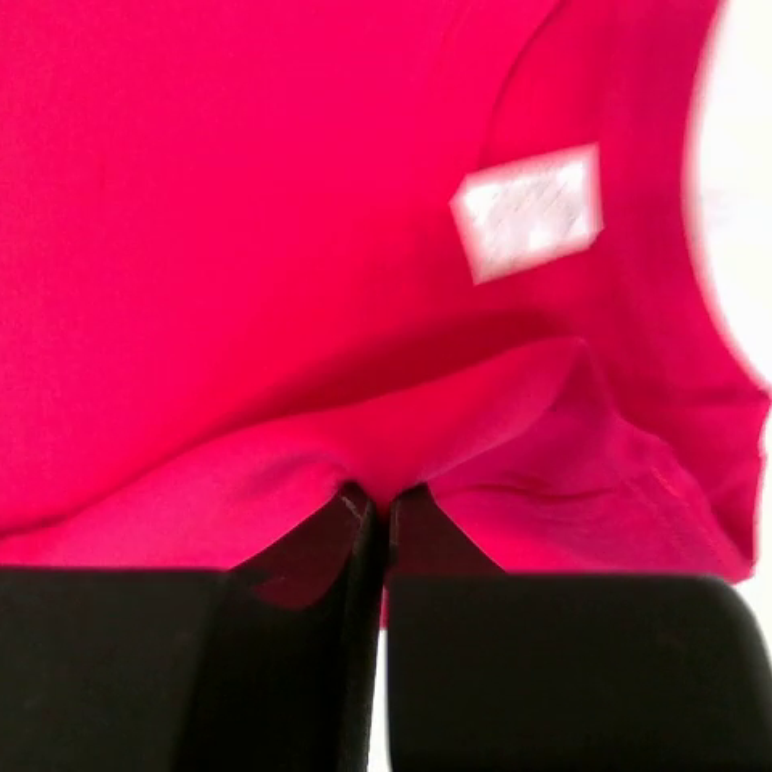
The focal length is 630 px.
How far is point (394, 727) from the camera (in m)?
0.029
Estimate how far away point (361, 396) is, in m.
0.199
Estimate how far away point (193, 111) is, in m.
0.178
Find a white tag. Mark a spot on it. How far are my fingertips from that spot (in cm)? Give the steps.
Where the fingertips would meet: at (391, 462), depth ≈ 14.9 cm
White tag: at (528, 209), depth ≈ 18.8 cm
Ahead = object depth - fingertip depth = 18.8 - 14.9 = 3.9 cm
Right of the fingertips ≈ 3.9 cm
Down from the fingertips ≈ -7.0 cm
Straight-line distance = √(ahead² + right² + down²) = √(3.9² + 3.9² + (-7.0)²) = 8.9 cm
